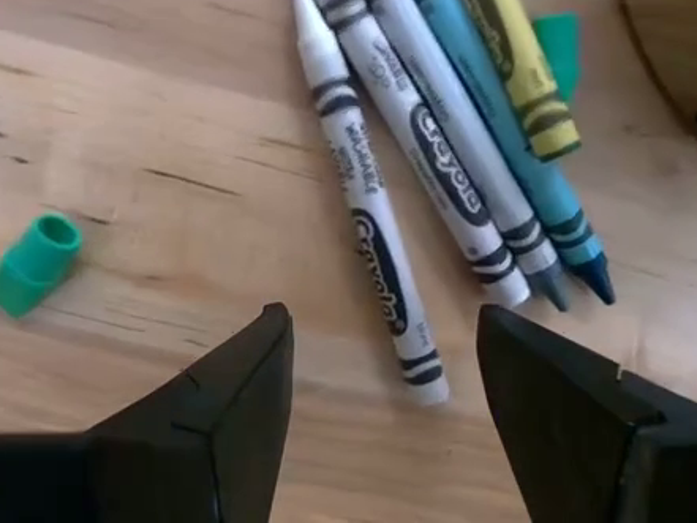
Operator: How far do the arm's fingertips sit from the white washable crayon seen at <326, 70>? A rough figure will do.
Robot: The white washable crayon seen at <326, 70> is 0.06 meters away.
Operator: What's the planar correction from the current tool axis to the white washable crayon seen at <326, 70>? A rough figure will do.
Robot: To line the gripper up with the white washable crayon seen at <326, 70> in its own frame, it should move 0.01 meters to the left and 0.05 meters up.
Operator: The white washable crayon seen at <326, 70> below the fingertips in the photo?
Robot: No.
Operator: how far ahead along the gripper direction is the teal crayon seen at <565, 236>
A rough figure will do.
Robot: The teal crayon seen at <565, 236>: 0.01 meters.
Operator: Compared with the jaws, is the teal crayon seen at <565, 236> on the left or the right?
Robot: Right, that's it.
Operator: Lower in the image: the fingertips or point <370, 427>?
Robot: In the image, point <370, 427> appears lower than the fingertips.
